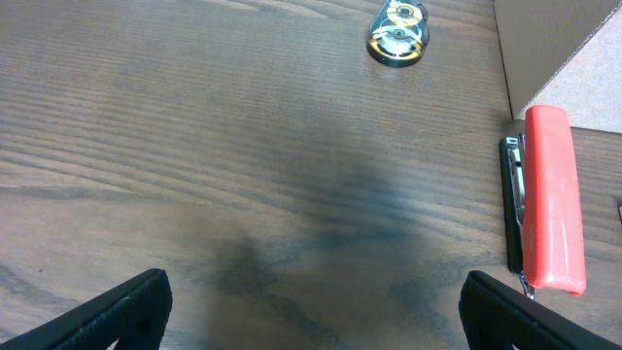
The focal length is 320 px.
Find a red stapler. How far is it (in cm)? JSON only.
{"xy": [538, 163], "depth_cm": 16.5}
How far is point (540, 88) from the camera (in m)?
0.194
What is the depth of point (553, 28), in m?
0.190
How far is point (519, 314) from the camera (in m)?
0.069
